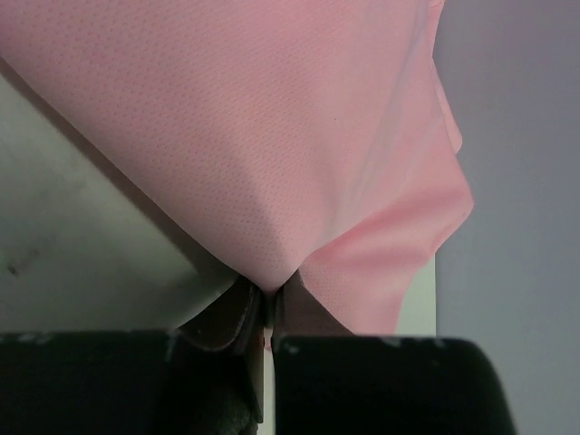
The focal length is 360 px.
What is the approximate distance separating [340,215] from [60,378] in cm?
12.8

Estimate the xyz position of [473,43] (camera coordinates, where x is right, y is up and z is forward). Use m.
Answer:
(0.131, 0.126, 0.249)

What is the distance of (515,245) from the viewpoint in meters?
0.329

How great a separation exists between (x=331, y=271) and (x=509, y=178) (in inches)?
8.60

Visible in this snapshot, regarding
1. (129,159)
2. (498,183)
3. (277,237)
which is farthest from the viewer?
(498,183)

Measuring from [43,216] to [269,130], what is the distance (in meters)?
0.070

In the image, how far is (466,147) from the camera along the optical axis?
30.0 centimetres

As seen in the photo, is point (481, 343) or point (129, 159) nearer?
point (129, 159)

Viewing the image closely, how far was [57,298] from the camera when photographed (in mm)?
96

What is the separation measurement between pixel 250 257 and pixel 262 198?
0.80 inches

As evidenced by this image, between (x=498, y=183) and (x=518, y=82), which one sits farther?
(x=498, y=183)

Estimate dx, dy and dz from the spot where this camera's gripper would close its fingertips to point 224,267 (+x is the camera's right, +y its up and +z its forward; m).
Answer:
(-0.021, -0.001, -0.007)

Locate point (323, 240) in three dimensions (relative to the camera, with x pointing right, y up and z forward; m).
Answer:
(0.014, -0.008, 0.143)

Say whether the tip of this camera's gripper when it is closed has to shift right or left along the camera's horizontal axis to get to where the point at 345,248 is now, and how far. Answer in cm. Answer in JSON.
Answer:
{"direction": "right", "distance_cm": 3.3}

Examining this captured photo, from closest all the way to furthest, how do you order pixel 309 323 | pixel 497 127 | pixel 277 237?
pixel 309 323 < pixel 277 237 < pixel 497 127

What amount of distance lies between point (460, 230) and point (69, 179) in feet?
1.151

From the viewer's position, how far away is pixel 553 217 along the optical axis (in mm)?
292

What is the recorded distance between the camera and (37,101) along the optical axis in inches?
3.30

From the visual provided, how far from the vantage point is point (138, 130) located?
9.8 centimetres

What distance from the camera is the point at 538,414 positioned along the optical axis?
0.460 meters

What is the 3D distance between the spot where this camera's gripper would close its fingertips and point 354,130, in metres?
0.066

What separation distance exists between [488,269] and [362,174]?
276mm

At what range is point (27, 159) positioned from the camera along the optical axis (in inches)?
3.33

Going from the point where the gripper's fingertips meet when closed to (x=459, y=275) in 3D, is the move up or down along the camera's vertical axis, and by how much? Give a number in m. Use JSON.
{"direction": "down", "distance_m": 0.042}

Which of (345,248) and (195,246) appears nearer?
(195,246)

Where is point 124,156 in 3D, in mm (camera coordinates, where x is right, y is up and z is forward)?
(-46, 18, 99)

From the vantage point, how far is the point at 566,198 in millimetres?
277
